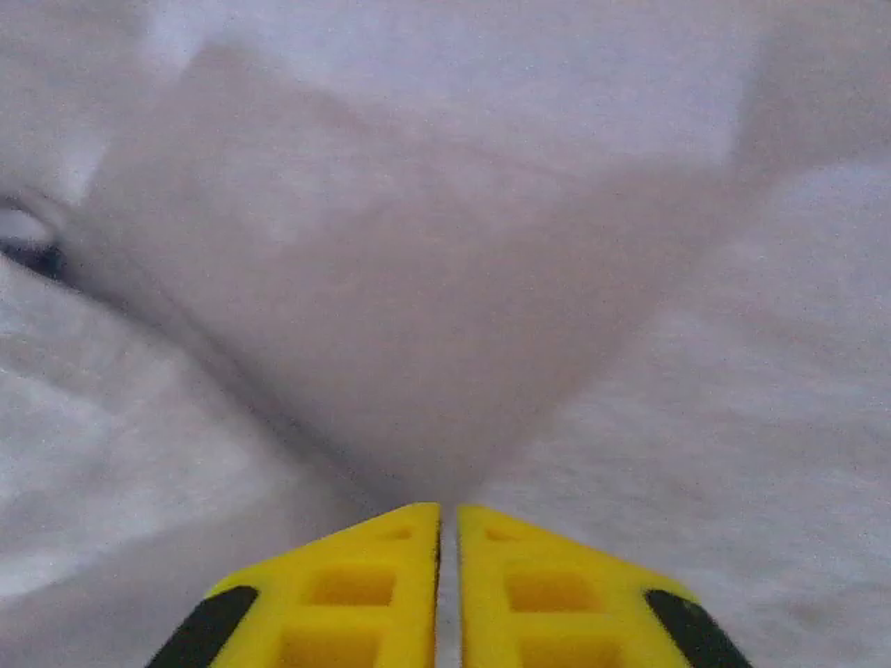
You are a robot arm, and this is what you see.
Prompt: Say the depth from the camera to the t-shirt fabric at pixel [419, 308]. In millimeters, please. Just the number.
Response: 128

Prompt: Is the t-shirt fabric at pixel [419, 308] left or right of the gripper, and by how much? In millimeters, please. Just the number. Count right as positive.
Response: -7

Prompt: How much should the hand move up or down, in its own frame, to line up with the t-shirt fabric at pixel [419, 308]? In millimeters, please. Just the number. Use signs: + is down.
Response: -20

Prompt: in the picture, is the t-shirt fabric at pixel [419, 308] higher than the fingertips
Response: yes

